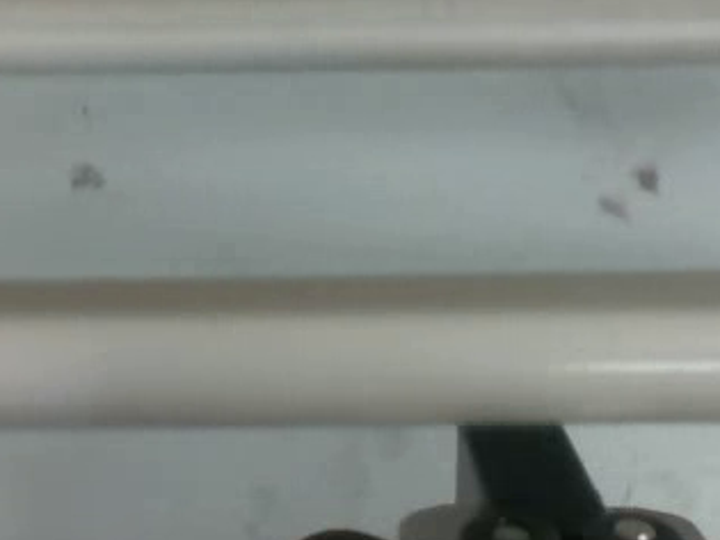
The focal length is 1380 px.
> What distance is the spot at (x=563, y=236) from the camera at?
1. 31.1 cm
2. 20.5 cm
1
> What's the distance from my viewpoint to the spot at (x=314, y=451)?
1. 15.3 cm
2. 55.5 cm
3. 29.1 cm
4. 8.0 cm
3
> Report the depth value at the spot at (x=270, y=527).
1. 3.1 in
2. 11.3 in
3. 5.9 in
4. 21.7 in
2
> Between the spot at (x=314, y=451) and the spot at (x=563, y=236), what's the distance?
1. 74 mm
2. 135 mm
1
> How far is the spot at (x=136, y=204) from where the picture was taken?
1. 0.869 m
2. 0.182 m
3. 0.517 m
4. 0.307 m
4
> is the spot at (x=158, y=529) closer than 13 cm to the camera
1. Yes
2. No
2
